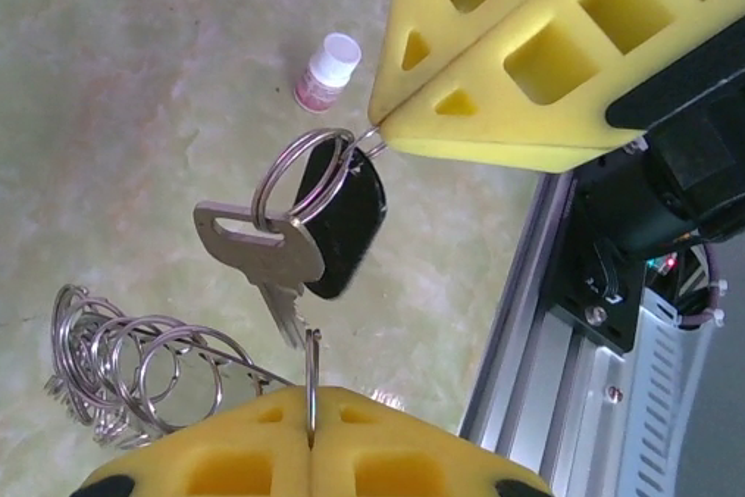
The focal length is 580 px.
If the only one of the black key at (341, 227) and the white-capped vial left unmoved is the one nearest the lens, is the white-capped vial left unmoved?
A) no
B) yes
A) no
With +z pointing forward from the camera, does the black key at (341, 227) have the lesser z coordinate compared with the white-capped vial?
A) no
B) yes
B) yes
